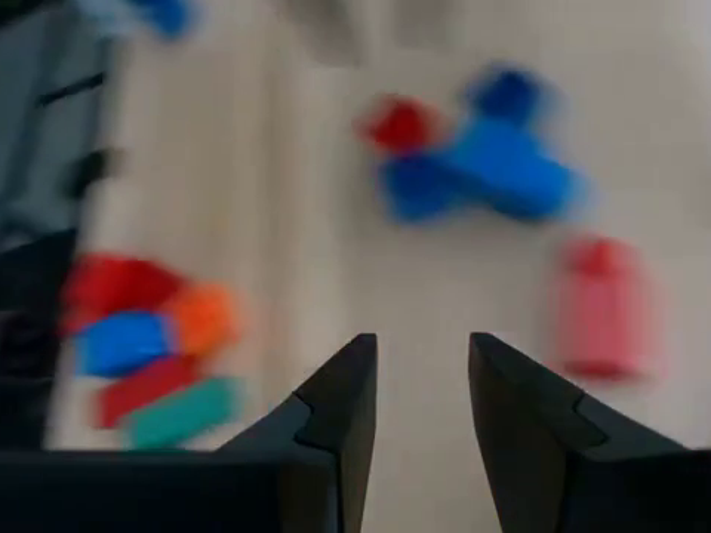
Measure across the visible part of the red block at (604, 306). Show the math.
True size ~ 5.8 cm
Edges: (604, 237), (604, 379)
Apparent size = 379 - 237 = 142 px
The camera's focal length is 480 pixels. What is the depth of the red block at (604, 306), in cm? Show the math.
Distance = focal length * true size / apparent size = 480 * 5.8 / 142 = 19.6 cm
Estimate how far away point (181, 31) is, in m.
0.416
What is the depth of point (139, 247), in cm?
35.0
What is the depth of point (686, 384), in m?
0.195
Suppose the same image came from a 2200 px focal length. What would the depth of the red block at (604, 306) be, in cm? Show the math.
Distance = focal length * true size / apparent size = 2200 * 5.8 / 142 = 89.9 cm
